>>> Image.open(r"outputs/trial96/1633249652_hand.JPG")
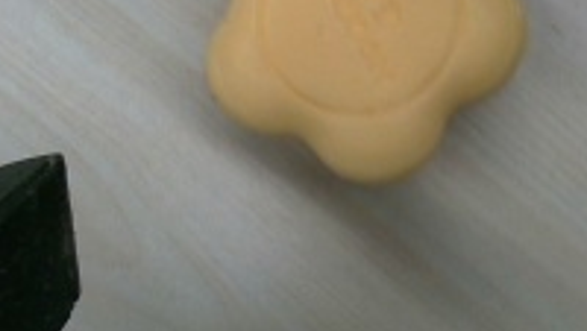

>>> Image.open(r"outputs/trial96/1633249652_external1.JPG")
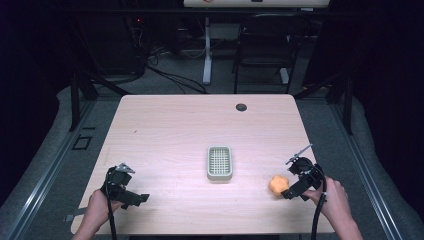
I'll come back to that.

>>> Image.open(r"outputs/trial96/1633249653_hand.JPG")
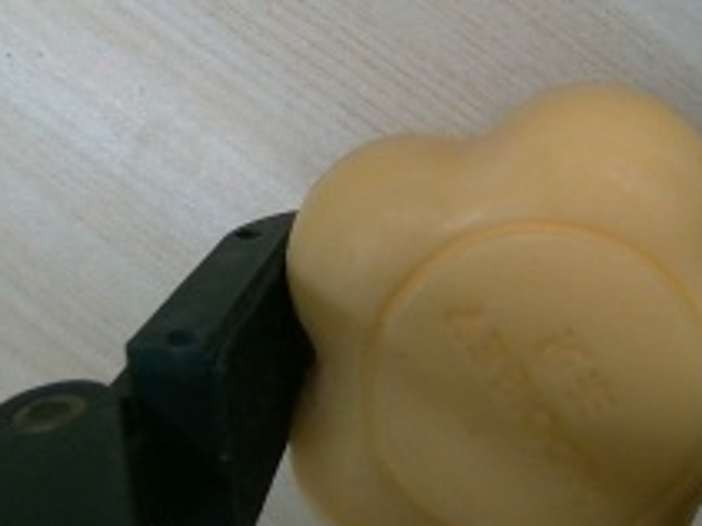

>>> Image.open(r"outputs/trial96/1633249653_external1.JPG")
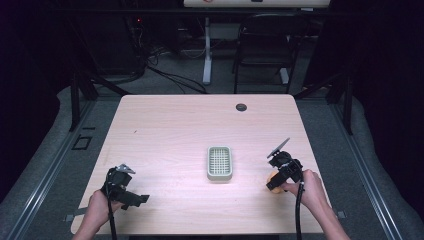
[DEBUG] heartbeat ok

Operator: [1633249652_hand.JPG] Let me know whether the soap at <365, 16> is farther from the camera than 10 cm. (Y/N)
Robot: Y
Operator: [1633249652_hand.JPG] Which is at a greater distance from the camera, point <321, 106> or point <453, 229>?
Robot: point <453, 229>
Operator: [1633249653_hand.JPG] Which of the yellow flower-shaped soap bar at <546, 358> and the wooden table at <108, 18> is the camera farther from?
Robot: the wooden table
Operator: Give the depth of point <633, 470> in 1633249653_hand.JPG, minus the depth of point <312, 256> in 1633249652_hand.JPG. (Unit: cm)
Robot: -9.1 cm
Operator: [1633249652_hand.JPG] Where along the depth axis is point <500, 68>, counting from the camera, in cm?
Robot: 12.6 cm
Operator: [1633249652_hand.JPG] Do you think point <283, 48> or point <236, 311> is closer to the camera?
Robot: point <283, 48>
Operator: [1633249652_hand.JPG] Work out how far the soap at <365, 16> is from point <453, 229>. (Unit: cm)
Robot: 6.2 cm
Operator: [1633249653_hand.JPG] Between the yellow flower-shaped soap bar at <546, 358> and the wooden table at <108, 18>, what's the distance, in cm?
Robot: 11.2 cm
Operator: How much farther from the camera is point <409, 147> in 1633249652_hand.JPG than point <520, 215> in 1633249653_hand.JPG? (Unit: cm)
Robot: 5.6 cm
